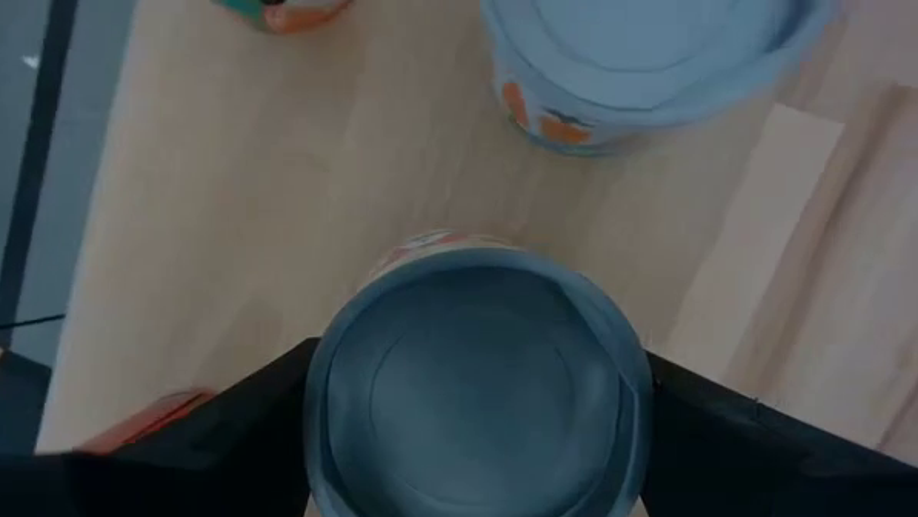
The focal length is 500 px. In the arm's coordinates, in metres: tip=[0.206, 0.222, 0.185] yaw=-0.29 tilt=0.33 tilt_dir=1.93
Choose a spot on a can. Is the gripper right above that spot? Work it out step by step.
Can: pixel (475, 403)
Where the gripper would land: (479, 368)
Offset right in the picture ≈ 0.002 m
Offset up in the picture ≈ -0.003 m
Picture right, in the arm's axes = (cos(yaw), sin(yaw)) = (cos(-0.29), sin(-0.29)) = (0.958, -0.286)
Picture up, in the arm's axes = (-sin(yaw), cos(yaw)) = (0.286, 0.958)
Move = offset right · picture right + offset up · picture up = 0.002 · (0.958, -0.286) + (-0.003) · (0.286, 0.958) = (0.001, -0.003) m
Goal = tip + move = (0.206, 0.222) + (0.001, -0.003) = (0.207, 0.219) m
Length of the move = √(0.001² + (-0.003)²) = 0.003 m
Lined up (within 0.02 m)? 0.003 < 0.02, so yes
